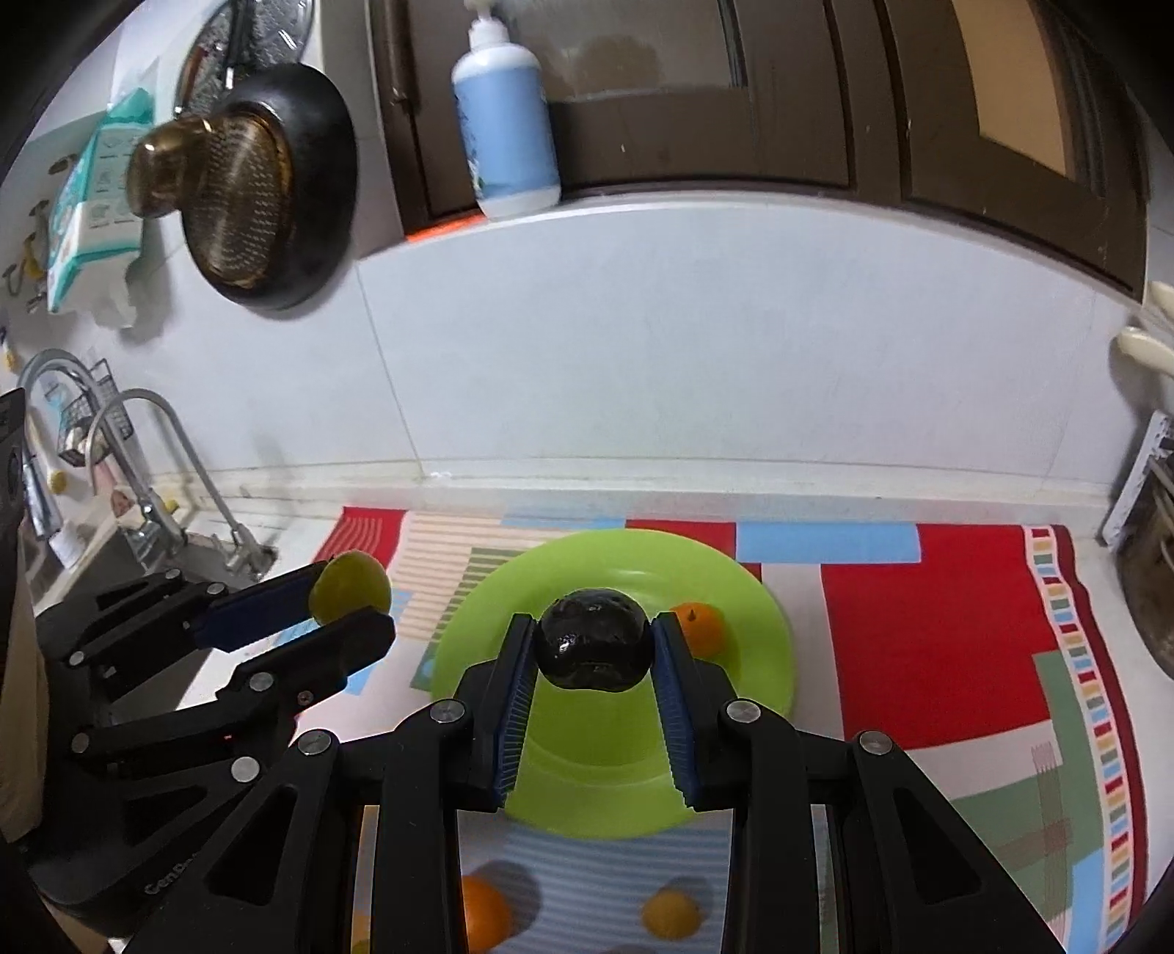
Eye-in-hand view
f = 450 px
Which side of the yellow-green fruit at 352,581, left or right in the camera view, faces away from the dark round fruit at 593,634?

Left

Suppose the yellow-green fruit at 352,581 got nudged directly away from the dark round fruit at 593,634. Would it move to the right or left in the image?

Left

